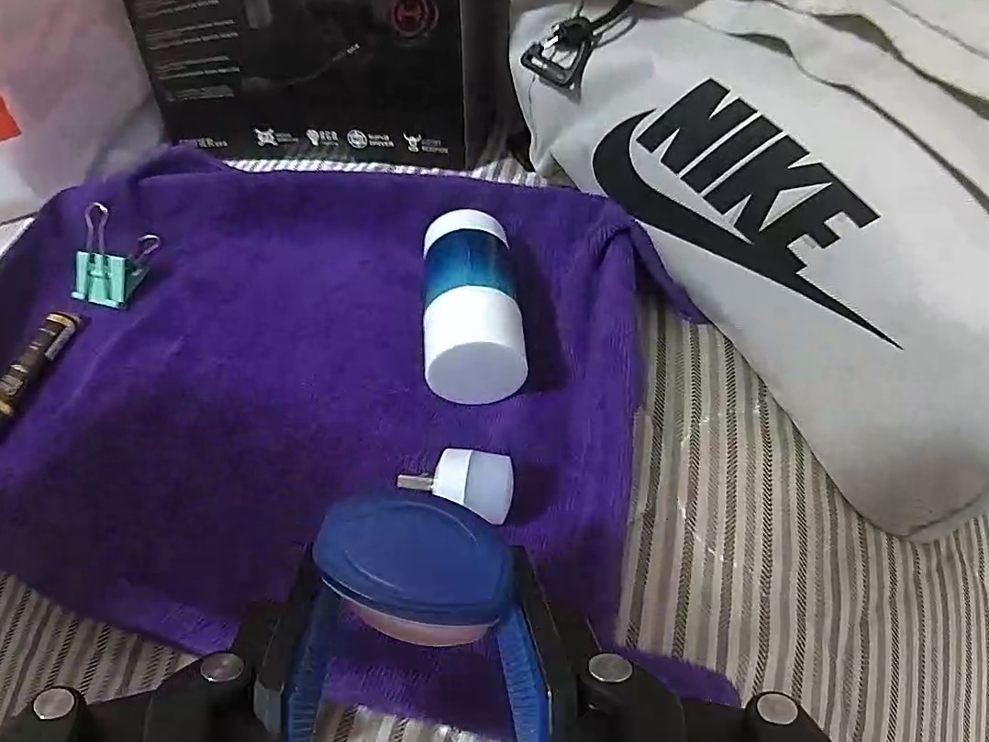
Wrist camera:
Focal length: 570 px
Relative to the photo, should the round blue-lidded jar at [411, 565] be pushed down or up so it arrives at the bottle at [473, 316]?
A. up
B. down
A

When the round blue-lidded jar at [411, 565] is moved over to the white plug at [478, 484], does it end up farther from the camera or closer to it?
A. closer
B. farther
B

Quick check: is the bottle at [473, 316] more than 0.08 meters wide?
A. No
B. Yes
A

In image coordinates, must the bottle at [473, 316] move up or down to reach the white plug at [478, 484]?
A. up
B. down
B

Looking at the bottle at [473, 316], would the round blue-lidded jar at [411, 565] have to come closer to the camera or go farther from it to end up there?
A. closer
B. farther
B

